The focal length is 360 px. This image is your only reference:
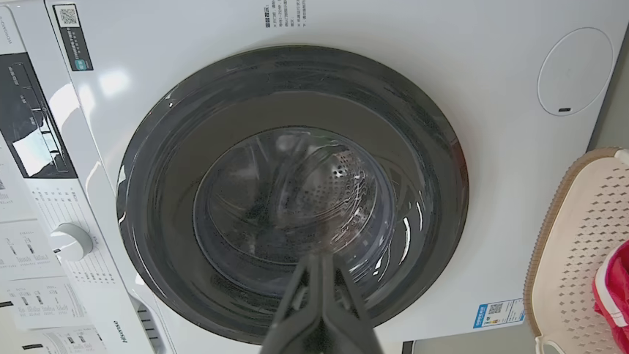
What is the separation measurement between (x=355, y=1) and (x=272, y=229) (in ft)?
1.16

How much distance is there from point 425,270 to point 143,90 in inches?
18.90

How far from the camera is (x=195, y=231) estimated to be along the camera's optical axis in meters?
0.53

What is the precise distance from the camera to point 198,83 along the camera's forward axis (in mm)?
409

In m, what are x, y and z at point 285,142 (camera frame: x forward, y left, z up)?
(0.508, 0.040, 0.046)

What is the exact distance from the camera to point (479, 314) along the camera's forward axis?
665 millimetres

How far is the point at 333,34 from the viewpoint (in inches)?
16.46

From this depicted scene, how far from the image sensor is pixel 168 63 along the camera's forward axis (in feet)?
1.42

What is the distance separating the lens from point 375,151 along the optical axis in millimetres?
489

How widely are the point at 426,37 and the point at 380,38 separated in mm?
54

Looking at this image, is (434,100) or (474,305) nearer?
(434,100)

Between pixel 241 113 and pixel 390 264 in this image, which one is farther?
pixel 390 264

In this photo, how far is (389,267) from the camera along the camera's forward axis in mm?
584

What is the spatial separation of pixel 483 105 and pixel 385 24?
167mm

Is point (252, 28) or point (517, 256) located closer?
point (252, 28)

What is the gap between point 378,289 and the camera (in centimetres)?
59.4

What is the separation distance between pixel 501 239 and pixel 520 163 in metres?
0.14

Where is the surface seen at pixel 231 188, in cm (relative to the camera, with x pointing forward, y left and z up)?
(53.7, 12.3, -1.9)

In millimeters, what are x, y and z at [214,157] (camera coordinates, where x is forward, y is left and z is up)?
(473, 131, 23)

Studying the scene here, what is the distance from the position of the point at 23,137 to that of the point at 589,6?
0.70 m

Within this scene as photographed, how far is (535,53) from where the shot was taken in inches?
17.46
